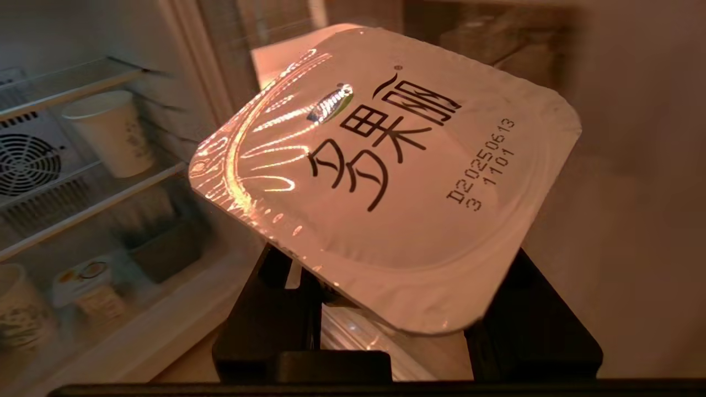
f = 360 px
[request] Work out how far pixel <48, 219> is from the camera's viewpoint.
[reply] 40.4 cm
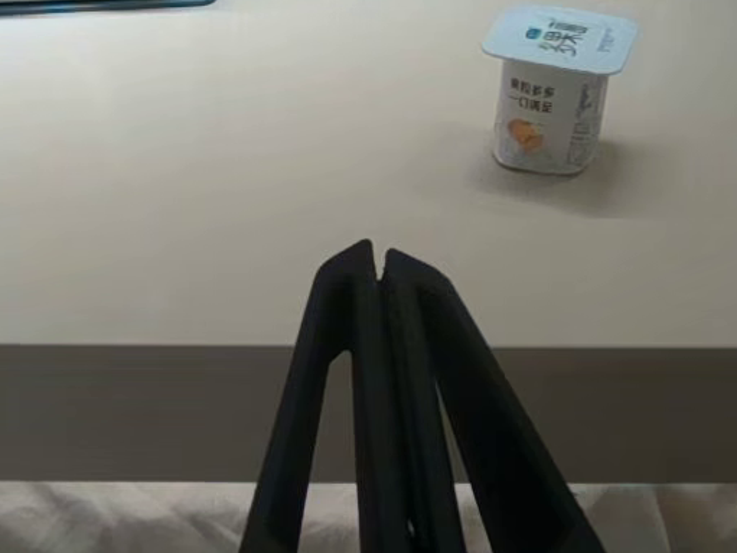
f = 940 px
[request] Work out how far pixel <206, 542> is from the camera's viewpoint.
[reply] 67.8 cm
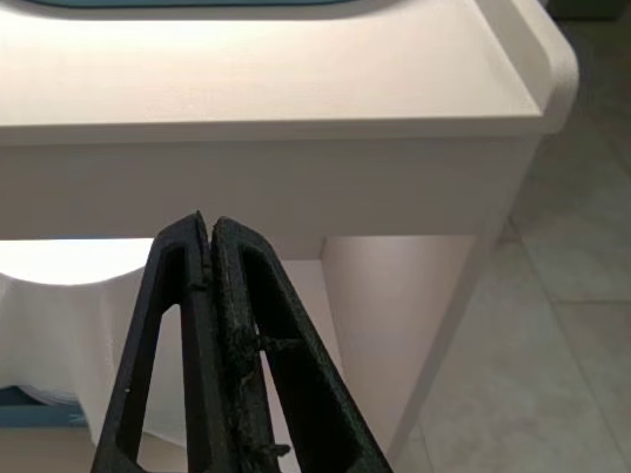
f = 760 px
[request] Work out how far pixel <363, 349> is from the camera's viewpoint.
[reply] 85.3 cm
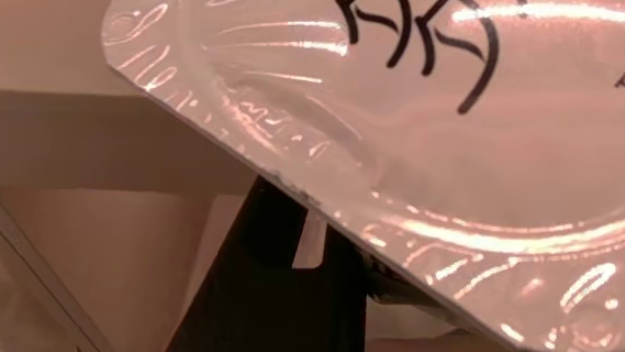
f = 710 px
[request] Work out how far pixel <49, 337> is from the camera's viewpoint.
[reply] 79.8 cm
